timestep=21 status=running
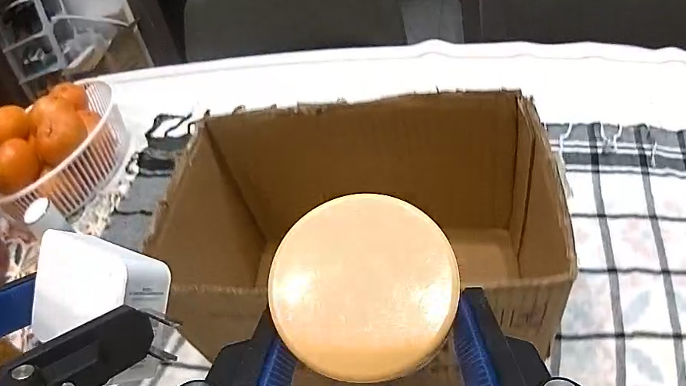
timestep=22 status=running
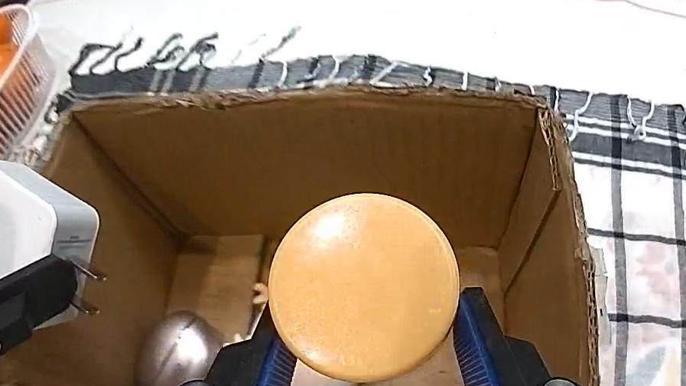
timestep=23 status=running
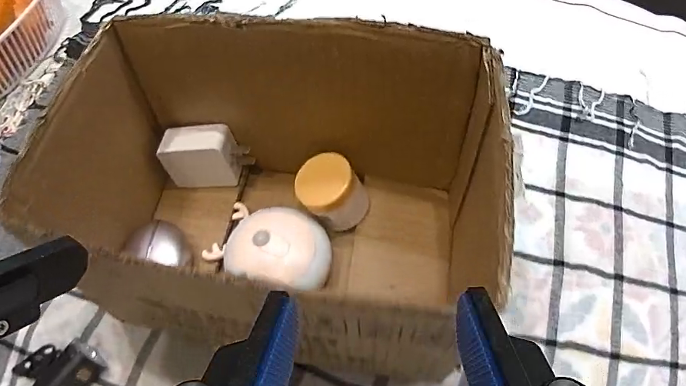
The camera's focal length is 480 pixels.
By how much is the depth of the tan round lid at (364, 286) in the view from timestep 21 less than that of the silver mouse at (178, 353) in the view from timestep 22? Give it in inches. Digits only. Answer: 6.0
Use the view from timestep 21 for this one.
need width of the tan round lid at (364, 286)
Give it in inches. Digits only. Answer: 1.5
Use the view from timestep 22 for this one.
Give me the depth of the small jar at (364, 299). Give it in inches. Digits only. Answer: 3.6
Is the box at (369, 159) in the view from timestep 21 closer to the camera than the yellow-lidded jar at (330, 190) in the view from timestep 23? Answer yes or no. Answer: no
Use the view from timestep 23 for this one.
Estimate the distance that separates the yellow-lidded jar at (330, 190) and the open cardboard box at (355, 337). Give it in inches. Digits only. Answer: 4.9
